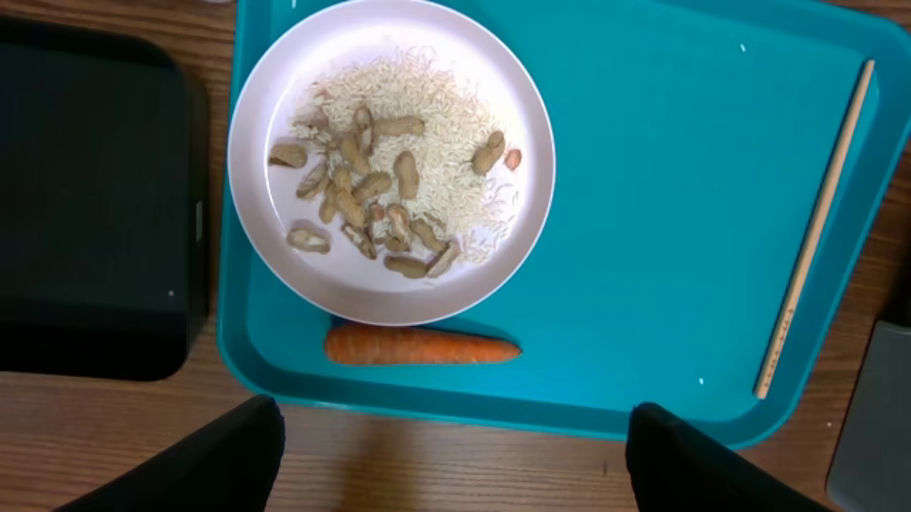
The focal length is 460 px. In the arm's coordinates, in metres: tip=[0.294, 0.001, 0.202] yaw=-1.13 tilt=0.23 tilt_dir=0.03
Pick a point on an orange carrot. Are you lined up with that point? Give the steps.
Orange carrot: at (362, 346)
Going straight down, the gripper lands at: (425, 234)
Offset right in the image: about -0.040 m
Offset up in the image: about -0.068 m
Image right, in the arm's axes = (cos(yaw), sin(yaw)) = (cos(-1.13), sin(-1.13)) = (0.427, -0.904)
Image up, in the arm's axes = (-sin(yaw), cos(yaw)) = (0.904, 0.427)
Move = offset right * image right + offset up * image up = -0.040 * (0.427, -0.904) + (-0.068) * (0.904, 0.427) = (-0.079, 0.007) m
Target = tip + move = (0.294, 0.001) + (-0.079, 0.007) = (0.215, 0.008) m
Distance to move = sqrt((-0.079)^2 + 0.007^2) = 0.079 m
Lined up (within 0.02 m)? 0.079 >= 0.02, so no
